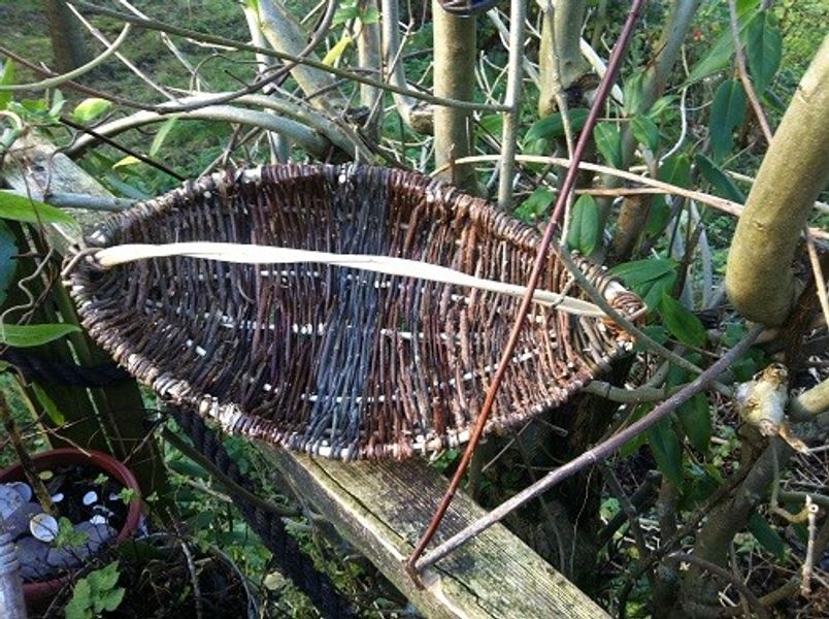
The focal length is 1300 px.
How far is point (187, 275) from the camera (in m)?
1.077
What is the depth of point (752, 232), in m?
0.827
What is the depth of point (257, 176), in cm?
108.8
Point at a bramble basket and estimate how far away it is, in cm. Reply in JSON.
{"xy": [339, 310], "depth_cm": 112.9}
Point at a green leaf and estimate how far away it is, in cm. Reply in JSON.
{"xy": [763, 50], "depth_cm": 93.6}
